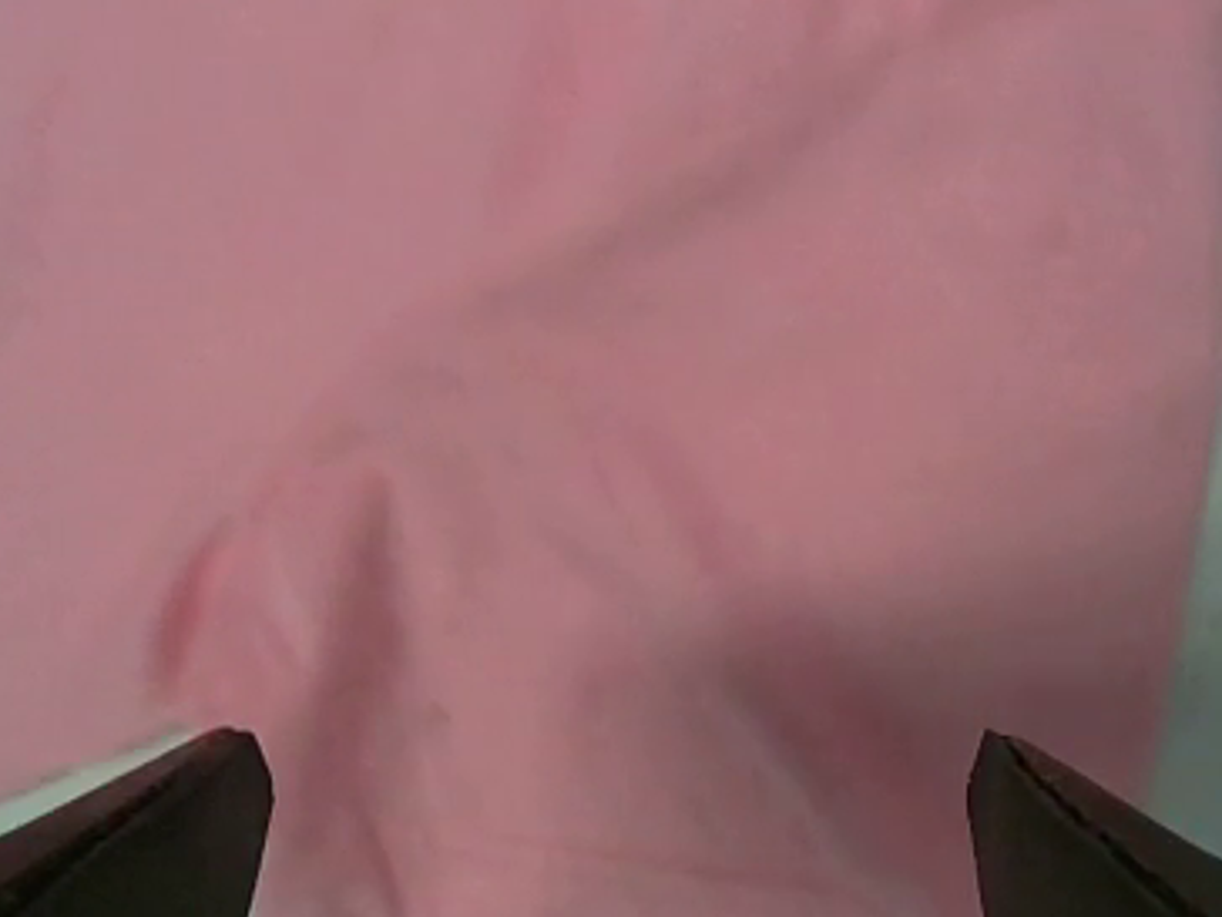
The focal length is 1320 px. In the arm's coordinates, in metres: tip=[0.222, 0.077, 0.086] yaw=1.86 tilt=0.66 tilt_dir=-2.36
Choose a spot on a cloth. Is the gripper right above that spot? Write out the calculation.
Cloth: pixel (542, 307)
Spot straight below the gripper: (795, 585)
Gap right in the image ≈ -0.043 m
Gap up in the image ≈ 0.044 m
Image right, in the arm's axes = (cos(yaw), sin(yaw)) = (cos(1.86), sin(1.86)) = (-0.285, 0.958)
Image up, in the arm's axes = (-sin(yaw), cos(yaw)) = (-0.958, -0.285)
Move = gap right · image right + gap up · image up = -0.043 · (-0.285, 0.958) + 0.044 · (-0.958, -0.285) = (-0.030, -0.054) m
Target = tip + move = (0.222, 0.077) + (-0.030, -0.054) = (0.192, 0.023) m
Distance to move = √((-0.030)² + (-0.054)²) = 0.062 m
Lined up (within 0.02 m)? 0.062 ≥ 0.02, so no
